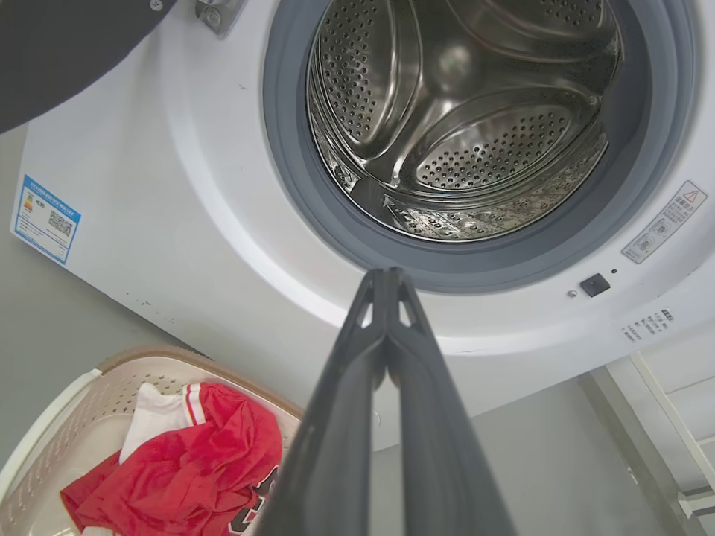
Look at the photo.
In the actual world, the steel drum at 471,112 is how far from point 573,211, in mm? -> About 379mm.
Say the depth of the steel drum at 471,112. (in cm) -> It's roughly 63.8cm from the lens.
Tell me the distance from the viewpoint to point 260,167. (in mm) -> The camera is 355mm from point 260,167.
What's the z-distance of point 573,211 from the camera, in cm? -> It's roughly 33.6cm from the lens.
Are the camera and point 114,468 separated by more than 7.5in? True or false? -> true
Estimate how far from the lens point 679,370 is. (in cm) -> Looks like 146.0cm.
